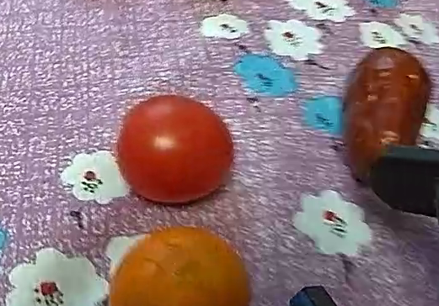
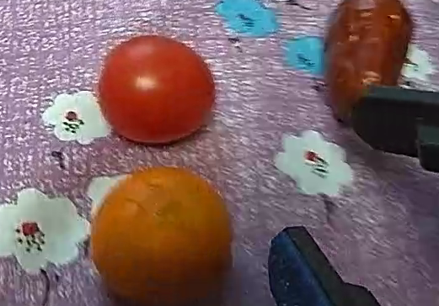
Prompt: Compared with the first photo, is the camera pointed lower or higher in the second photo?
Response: lower

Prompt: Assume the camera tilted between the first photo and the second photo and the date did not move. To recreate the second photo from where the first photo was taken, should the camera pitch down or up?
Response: down

